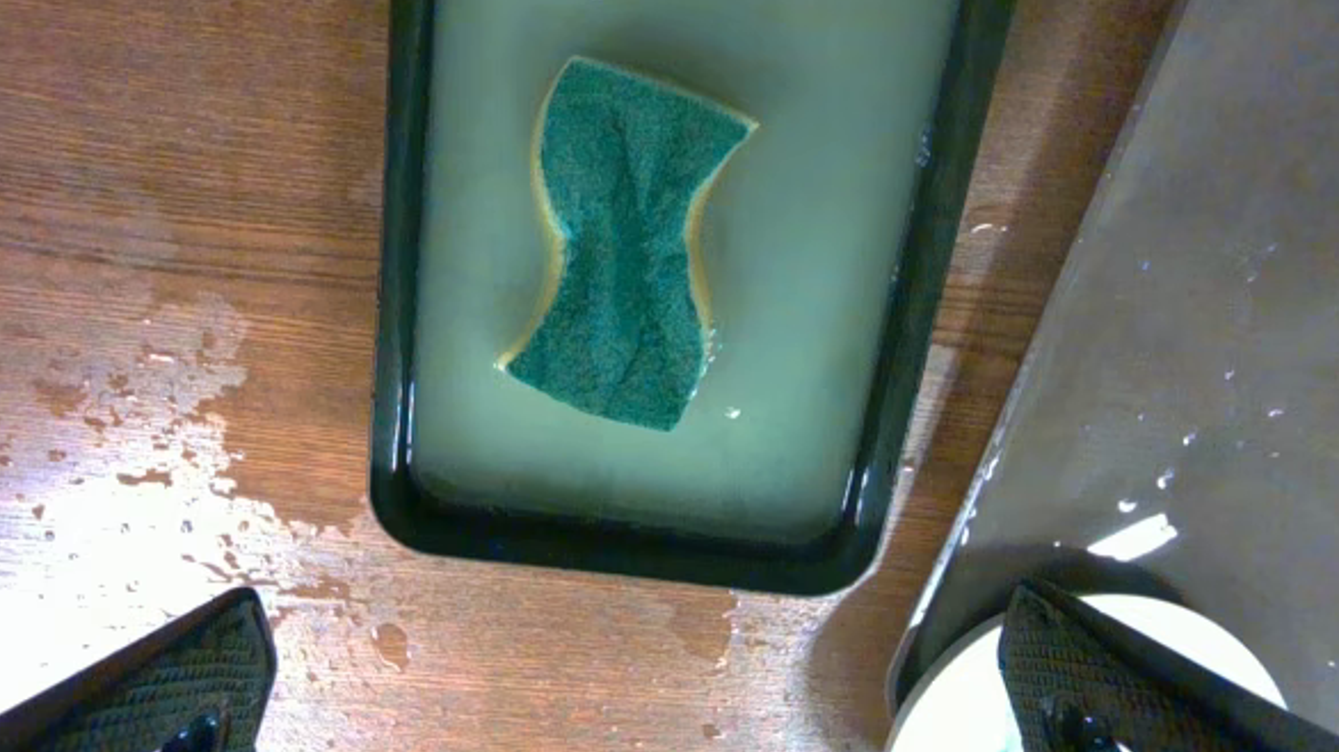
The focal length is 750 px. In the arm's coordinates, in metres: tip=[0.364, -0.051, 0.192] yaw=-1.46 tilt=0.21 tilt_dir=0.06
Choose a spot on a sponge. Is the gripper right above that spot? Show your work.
Sponge: at (629, 248)
Where the gripper would land: (634, 335)
Error right in the image: about -0.002 m
Error up in the image: about 0.031 m
Image right, in the arm's axes = (cos(yaw), sin(yaw)) = (cos(-1.46), sin(-1.46)) = (0.111, -0.994)
Image up, in the arm's axes = (-sin(yaw), cos(yaw)) = (0.994, 0.111)
Move = error right * image right + error up * image up = -0.002 * (0.111, -0.994) + 0.031 * (0.994, 0.111) = (0.031, 0.005) m
New position = tip + move = (0.364, -0.051) + (0.031, 0.005) = (0.395, -0.046) m
Length of the move = sqrt(0.031^2 + 0.005^2) = 0.031 m
Lined up (within 0.02 m)? 0.031 >= 0.02, so no
